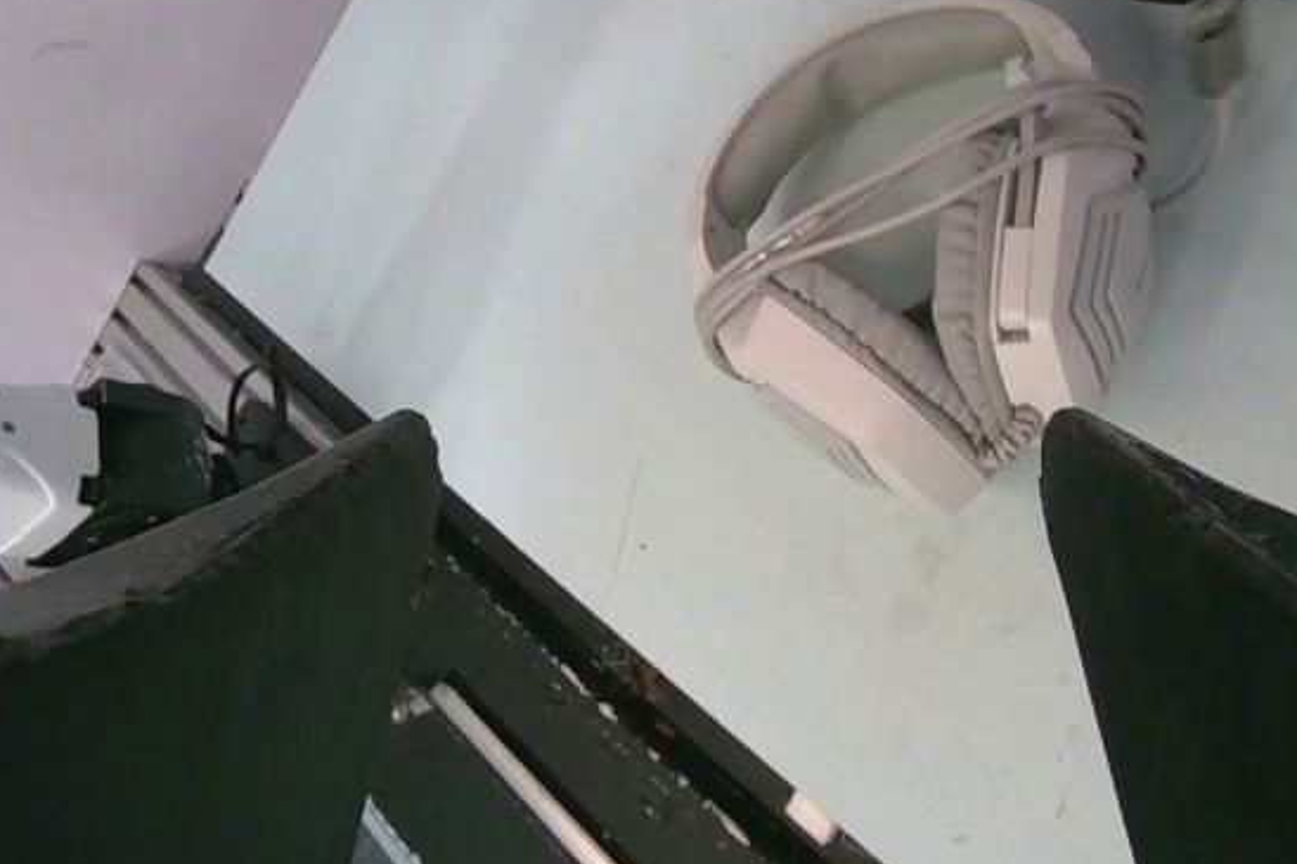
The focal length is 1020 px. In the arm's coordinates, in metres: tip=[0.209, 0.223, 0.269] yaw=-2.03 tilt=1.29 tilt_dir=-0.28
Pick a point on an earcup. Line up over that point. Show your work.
Earcup: at (839, 308)
Where the gripper would land: (1127, 578)
Gap right in the picture ~ -0.062 m
Gap up in the picture ~ 0.083 m
Picture right, in the arm's axes = (cos(yaw), sin(yaw)) = (cos(-2.03), sin(-2.03)) = (-0.443, -0.896)
Picture up, in the arm's axes = (-sin(yaw), cos(yaw)) = (0.896, -0.443)
Move = gap right * picture right + gap up * picture up = -0.062 * (-0.443, -0.896) + 0.083 * (0.896, -0.443) = (0.102, 0.019) m
New position = tip + move = (0.209, 0.223) + (0.102, 0.019) = (0.311, 0.242) m
Distance to move = sqrt(0.102**2 + 0.019**2) = 0.104 m
Lined up to begin with (within 0.02 m)? 0.104 >= 0.02, so no
